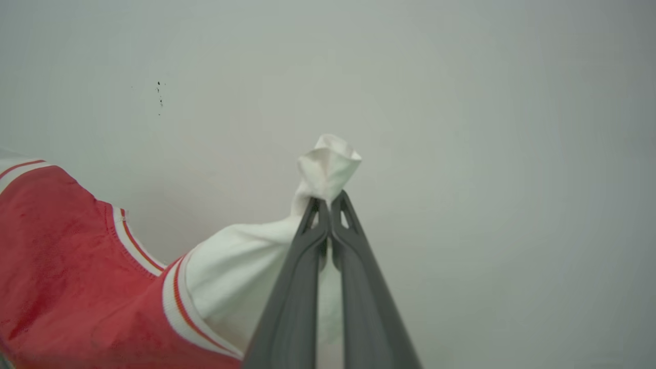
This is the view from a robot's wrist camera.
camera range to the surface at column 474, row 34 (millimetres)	300
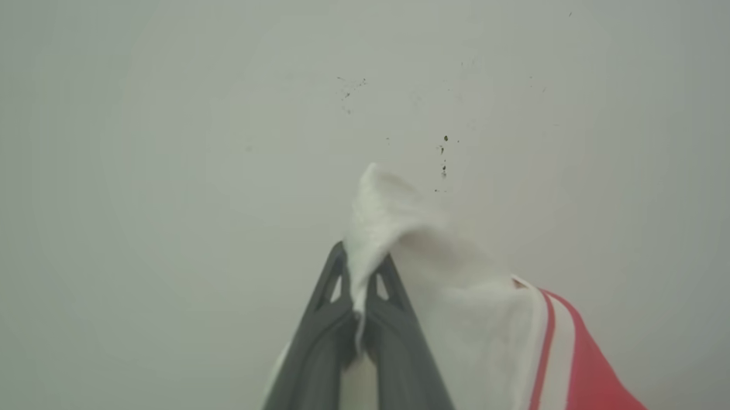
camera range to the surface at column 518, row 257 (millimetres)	361
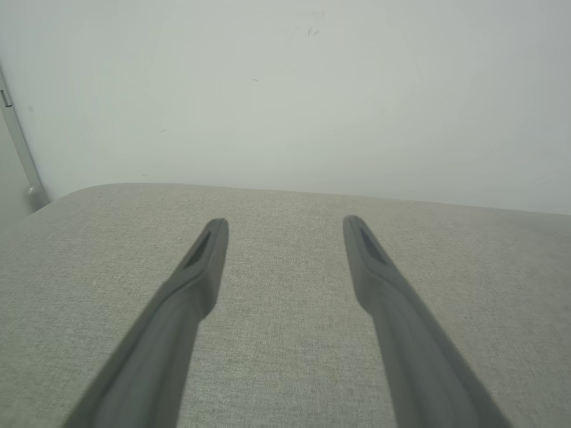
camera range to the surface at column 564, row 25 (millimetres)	485
